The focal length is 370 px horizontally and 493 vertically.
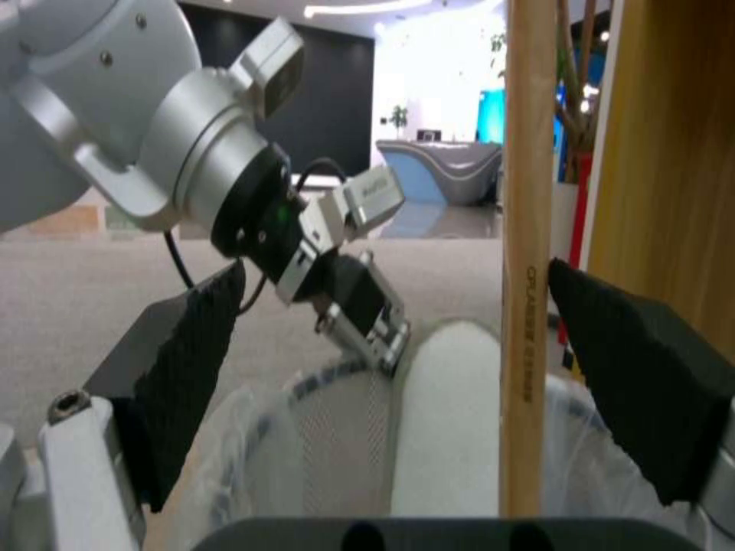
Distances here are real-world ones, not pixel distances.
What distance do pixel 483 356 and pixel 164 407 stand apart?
0.606 ft

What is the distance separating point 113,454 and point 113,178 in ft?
0.64

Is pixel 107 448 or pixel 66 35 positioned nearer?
pixel 107 448

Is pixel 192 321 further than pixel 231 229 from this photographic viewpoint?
No

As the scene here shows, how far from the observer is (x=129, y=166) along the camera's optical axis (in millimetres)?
225

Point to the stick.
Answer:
(528, 230)

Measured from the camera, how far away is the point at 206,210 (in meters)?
0.22

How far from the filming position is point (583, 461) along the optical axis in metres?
0.21

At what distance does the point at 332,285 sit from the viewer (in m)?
0.23

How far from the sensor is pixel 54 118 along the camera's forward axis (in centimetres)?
20.6

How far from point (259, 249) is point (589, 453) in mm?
215

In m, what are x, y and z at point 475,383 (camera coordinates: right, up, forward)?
(0.063, -0.048, 0.217)

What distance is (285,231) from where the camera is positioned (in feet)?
0.74

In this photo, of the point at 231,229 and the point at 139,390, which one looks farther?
the point at 231,229

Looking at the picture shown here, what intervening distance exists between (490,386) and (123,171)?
23.9 cm

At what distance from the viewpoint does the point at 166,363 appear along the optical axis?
0.08 m

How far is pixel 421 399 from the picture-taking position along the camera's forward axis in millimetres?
214

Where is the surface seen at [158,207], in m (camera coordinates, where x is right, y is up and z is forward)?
(-0.124, 0.030, 0.219)
